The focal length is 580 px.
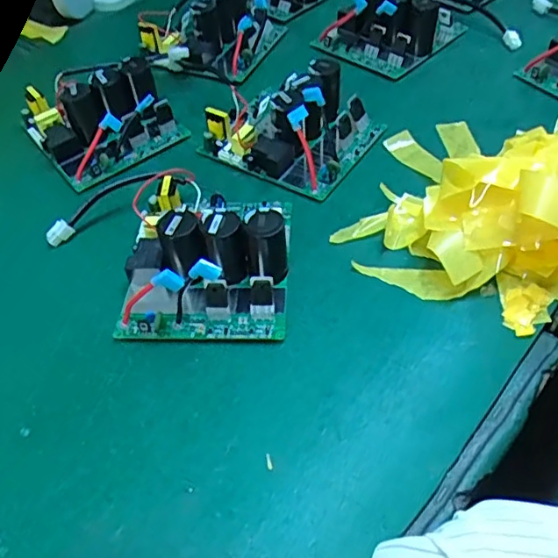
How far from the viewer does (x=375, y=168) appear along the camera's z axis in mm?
511

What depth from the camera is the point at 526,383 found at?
1.220 ft

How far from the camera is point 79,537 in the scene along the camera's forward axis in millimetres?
324

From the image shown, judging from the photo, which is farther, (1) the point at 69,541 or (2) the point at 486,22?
(2) the point at 486,22

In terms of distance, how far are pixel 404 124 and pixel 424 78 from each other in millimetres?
79

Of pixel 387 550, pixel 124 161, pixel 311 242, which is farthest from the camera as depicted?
pixel 124 161

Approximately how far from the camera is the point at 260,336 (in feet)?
1.314

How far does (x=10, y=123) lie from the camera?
23.34 inches

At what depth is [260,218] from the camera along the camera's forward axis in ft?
1.318

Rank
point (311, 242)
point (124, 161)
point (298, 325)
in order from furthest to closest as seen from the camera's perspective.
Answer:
point (124, 161)
point (311, 242)
point (298, 325)

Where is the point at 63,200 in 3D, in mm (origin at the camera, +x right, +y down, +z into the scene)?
(-189, -69, 505)

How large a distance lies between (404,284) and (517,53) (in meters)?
0.340

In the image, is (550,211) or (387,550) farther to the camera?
(550,211)

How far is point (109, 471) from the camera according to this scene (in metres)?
0.348

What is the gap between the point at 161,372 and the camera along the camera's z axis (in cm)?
39.2

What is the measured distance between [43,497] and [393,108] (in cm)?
44.6

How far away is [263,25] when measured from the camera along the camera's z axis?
0.641 metres

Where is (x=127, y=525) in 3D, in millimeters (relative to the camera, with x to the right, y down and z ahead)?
(-86, 140, 326)

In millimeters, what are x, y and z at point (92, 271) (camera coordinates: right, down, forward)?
(-146, -6, 452)

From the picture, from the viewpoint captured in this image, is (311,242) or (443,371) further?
(311,242)

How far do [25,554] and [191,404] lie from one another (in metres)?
0.123

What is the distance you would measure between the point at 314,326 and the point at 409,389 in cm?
7.9

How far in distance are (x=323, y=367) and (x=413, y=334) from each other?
0.222ft
